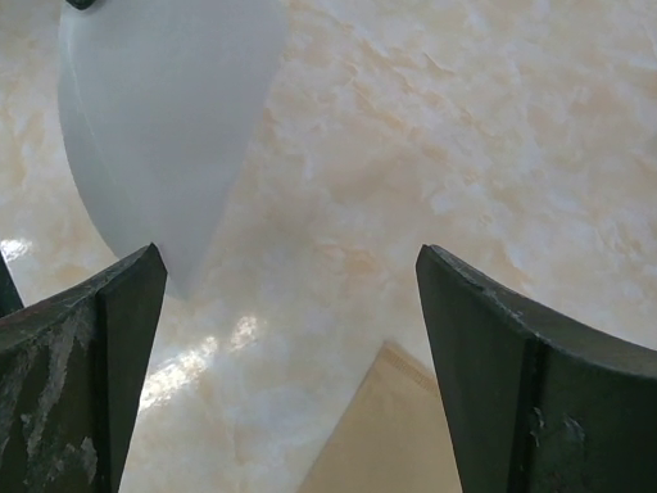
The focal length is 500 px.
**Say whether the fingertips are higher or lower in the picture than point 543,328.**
Higher

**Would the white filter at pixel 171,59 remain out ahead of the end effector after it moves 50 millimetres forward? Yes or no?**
No

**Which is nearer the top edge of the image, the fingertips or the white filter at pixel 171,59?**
The white filter at pixel 171,59

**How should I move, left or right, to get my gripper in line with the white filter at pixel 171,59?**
Left

